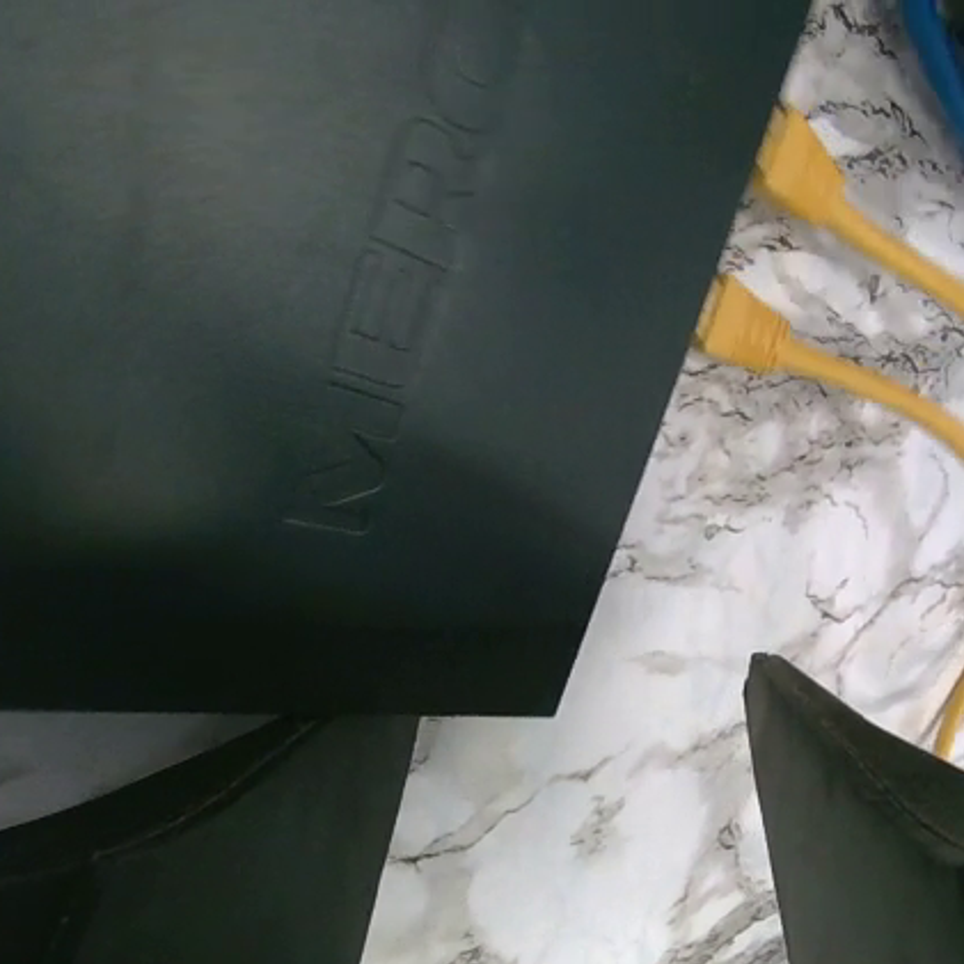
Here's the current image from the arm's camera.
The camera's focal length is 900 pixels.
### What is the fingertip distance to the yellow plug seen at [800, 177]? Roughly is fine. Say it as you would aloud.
nine centimetres

